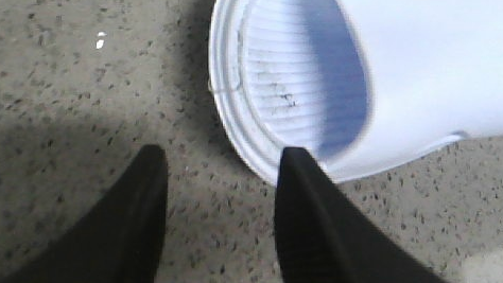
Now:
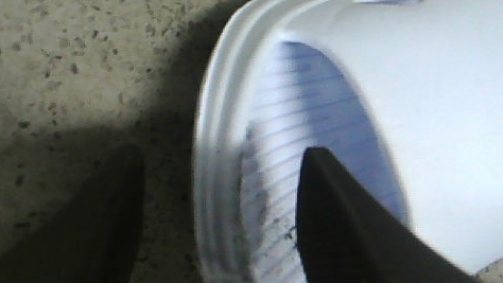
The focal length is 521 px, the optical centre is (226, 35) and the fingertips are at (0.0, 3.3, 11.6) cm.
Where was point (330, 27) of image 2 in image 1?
out of view
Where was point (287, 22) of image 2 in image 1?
out of view
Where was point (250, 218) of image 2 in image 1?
[250, 73]
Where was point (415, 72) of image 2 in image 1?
out of view
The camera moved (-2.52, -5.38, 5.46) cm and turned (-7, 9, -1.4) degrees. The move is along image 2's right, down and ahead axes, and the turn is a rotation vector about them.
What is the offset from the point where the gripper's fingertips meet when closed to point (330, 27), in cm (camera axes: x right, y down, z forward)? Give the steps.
Same point in image 1: out of view, so can't triangulate
Estimated depth ~ 15.0 cm
Right of the camera = (x - centre x) * depth / focal length = (330 - 226) * 15.0 / 521 = 3.0 cm
Down from the camera = (y - centre y) * depth / focal length = (27 - 35) * 15.0 / 521 = -0.2 cm
From the fingertips = (right, down, depth) - fingertips = (3.0, -0.2, 15.0) - (0.0, 3.3, 11.6) = (3.0, -3.5, 3.4) cm
If I closed now, would that point be between the fingertips? no
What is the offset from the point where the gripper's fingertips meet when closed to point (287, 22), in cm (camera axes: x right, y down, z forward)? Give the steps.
Same point in image 1: out of view, so can't triangulate
Estimated depth ~ 14.9 cm
Right of the camera = (x - centre x) * depth / focal length = (287 - 226) * 14.9 / 521 = 1.7 cm
Down from the camera = (y - centre y) * depth / focal length = (22 - 35) * 14.9 / 521 = -0.4 cm
From the fingertips = (right, down, depth) - fingertips = (1.7, -0.4, 14.9) - (0.0, 3.3, 11.6) = (1.7, -3.7, 3.3) cm
If I closed now, would that point be between the fingertips? no
